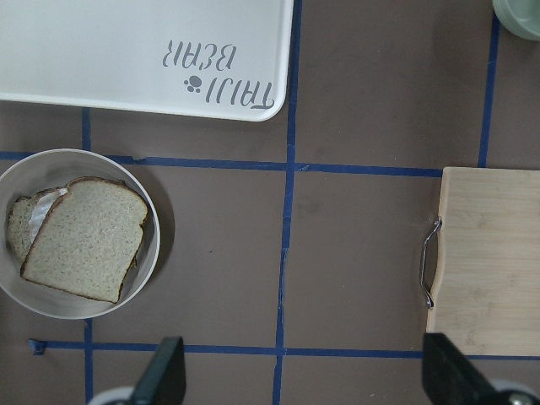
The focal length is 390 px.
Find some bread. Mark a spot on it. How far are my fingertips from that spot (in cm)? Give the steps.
Where the fingertips would meet: pixel (300, 343), depth ≈ 16.0 cm
Bread: pixel (87, 242), depth ≈ 44.5 cm
Forward = object depth - fingertip depth = 44.5 - 16.0 = 28.5 cm
Right of the fingertips ≈ -22.1 cm
Down from the fingertips ≈ -1.2 cm
Distance = √(forward² + right² + down²) = √(28.5² + (-22.1)² + (-1.2)²) = 36.1 cm
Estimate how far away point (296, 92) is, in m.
0.47
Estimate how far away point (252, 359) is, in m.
0.51
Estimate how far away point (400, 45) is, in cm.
46.2
